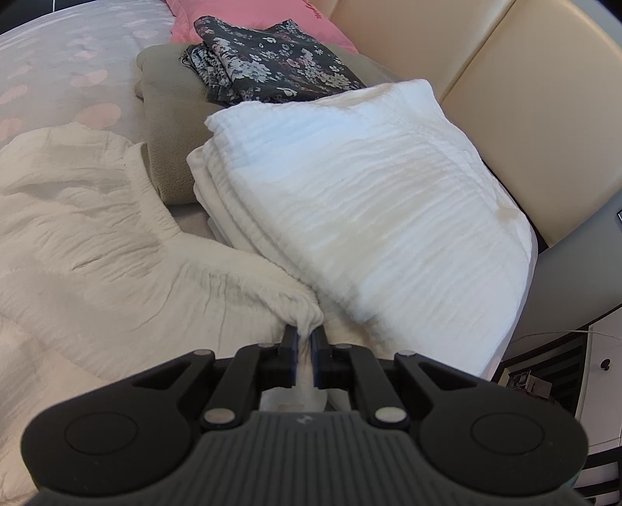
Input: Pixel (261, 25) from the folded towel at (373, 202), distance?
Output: roughly 0.574 m
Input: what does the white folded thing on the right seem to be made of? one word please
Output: cotton
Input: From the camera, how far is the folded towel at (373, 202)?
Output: Roughly 0.174 m.
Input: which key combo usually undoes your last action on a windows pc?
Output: ctrl + z
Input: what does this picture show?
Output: a black gripper is holding a bit of cream crinkled fabric over a bed, with folded cloths, a pink pillow and a padded beige headboard around it.
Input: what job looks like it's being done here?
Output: folding or tidying laundry
